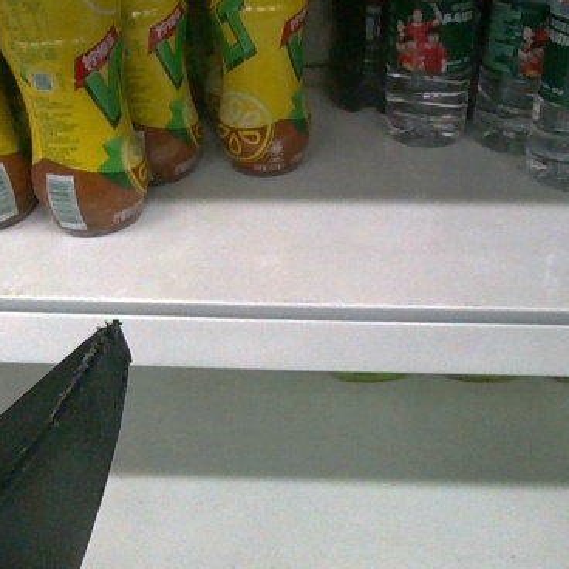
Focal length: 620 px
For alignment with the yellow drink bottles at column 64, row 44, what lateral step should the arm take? left 13.7 cm
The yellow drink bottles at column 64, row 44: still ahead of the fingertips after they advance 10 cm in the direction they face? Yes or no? yes
